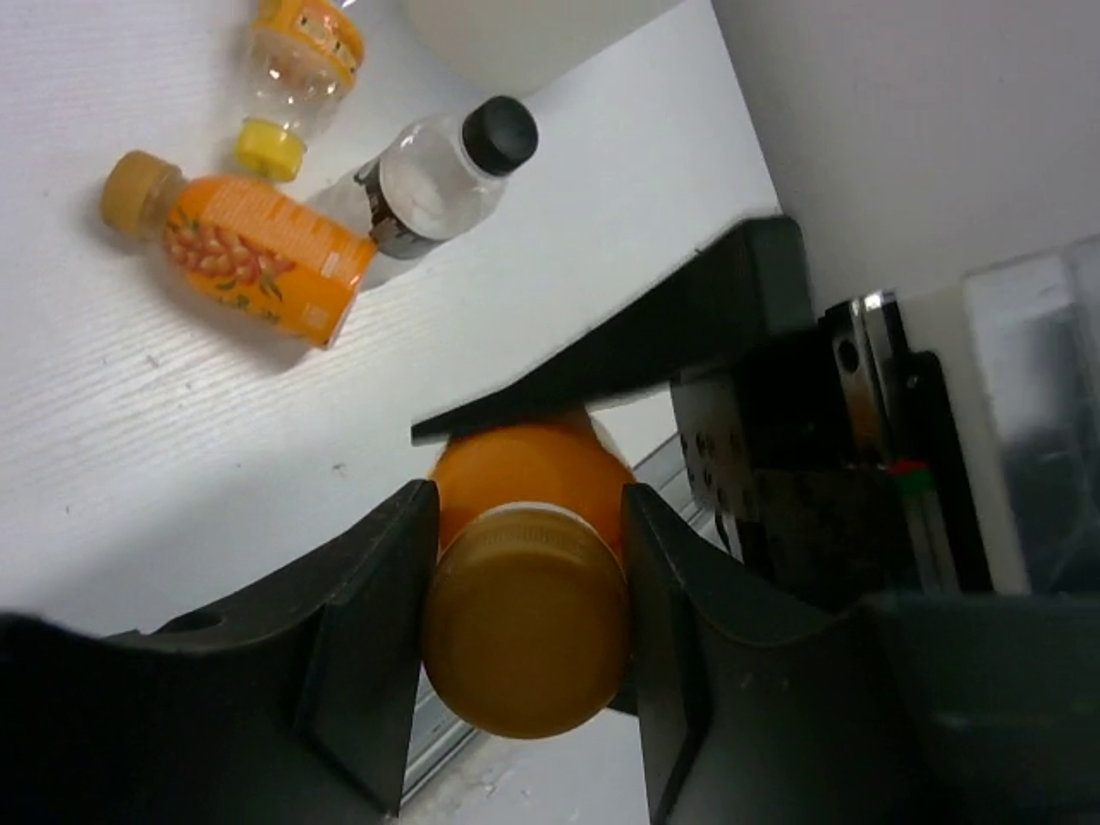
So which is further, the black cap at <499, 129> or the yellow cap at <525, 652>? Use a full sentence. Of the two, the black cap at <499, 129> and the yellow cap at <525, 652>, the farther is the black cap.
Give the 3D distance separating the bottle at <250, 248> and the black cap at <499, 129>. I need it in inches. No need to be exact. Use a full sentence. The distance from the bottle at <250, 248> to the black cap at <499, 129> is 5 in.
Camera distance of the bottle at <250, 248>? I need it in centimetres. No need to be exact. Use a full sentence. From the lens, the bottle at <250, 248> is about 30 cm away.
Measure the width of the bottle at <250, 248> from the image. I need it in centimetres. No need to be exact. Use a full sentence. A gripper closing on the bottle at <250, 248> needs an opening of about 6 cm.
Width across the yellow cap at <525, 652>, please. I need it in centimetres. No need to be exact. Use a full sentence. In reality, the yellow cap at <525, 652> is 3 cm wide.
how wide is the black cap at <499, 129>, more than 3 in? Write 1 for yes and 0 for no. 0
